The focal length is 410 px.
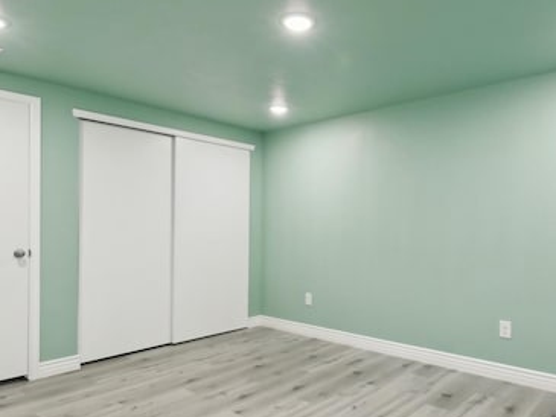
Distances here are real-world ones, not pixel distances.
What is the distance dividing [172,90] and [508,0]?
265cm

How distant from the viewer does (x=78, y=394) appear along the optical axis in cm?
304

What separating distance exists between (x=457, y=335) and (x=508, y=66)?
2.16m

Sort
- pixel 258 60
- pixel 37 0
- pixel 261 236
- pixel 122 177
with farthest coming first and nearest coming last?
1. pixel 261 236
2. pixel 122 177
3. pixel 258 60
4. pixel 37 0

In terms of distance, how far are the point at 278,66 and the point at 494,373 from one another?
2.90 meters

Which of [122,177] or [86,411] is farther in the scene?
[122,177]

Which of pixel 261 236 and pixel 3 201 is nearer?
pixel 3 201

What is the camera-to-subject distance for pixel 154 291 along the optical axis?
13.7ft

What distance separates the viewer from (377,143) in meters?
4.01

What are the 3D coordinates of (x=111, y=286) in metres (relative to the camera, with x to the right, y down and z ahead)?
(-1.47, 0.73, 3.90)

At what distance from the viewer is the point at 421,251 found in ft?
11.8

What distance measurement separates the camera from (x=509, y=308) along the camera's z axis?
299 centimetres

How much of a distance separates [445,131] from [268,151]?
2279 mm

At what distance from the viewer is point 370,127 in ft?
13.4

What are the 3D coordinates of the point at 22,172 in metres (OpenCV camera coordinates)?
(-1.94, -0.26, 3.48)

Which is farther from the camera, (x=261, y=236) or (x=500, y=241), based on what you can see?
(x=261, y=236)

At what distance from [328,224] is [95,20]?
8.89ft

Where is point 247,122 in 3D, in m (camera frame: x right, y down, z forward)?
(-0.30, -0.94, 4.73)

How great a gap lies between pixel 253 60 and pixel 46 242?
87.5 inches

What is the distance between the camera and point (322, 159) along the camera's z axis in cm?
452

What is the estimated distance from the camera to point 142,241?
13.5ft

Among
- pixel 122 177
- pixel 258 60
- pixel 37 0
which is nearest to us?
pixel 37 0

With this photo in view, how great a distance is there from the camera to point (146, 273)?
4.12 meters
